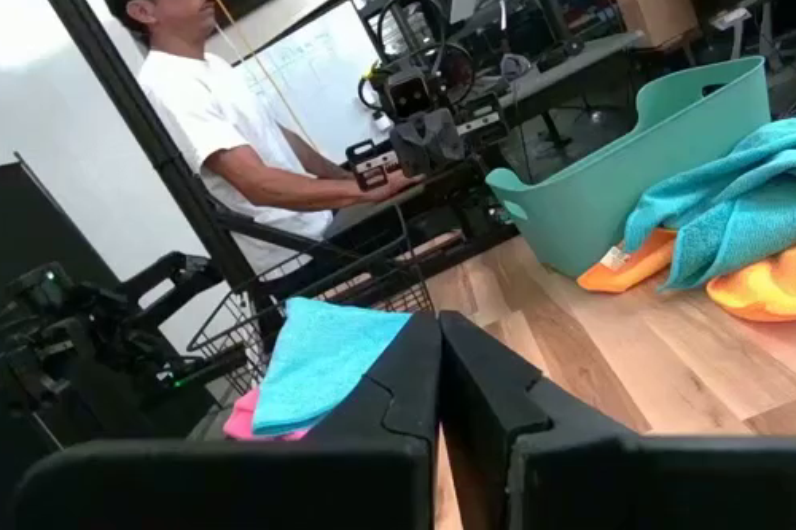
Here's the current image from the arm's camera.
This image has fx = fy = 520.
Query: Which way, left or right, should the blue towel at (x=745, y=204) be pushed, as seen from the camera, to bring it to the middle of the picture?
Result: Left.
Query: From the point of view of a person staring straight into this camera, is the blue towel at (x=745, y=204) toward their right or left?
Result: Left.
